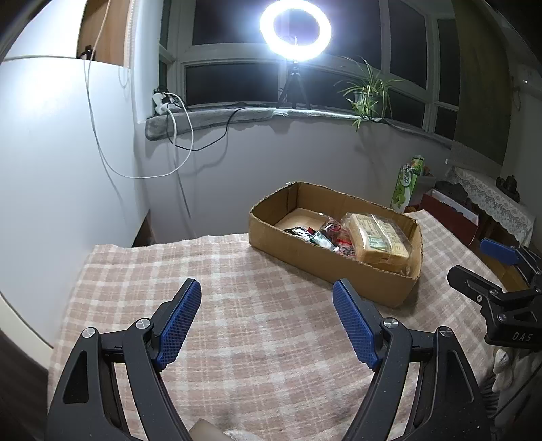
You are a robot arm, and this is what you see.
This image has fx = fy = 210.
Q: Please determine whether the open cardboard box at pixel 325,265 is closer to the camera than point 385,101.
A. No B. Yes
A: B
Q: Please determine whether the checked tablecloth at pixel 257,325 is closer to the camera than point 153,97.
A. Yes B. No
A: A
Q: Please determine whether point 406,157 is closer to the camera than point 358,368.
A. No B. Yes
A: A
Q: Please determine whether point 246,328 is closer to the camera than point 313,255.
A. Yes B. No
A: A
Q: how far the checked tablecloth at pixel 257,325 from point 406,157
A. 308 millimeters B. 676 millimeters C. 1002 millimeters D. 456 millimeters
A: C
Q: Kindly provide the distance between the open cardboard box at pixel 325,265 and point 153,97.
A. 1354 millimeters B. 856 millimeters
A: B
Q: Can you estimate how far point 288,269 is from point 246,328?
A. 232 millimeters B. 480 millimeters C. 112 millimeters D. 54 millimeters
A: C
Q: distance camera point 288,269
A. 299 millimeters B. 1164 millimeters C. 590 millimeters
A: A
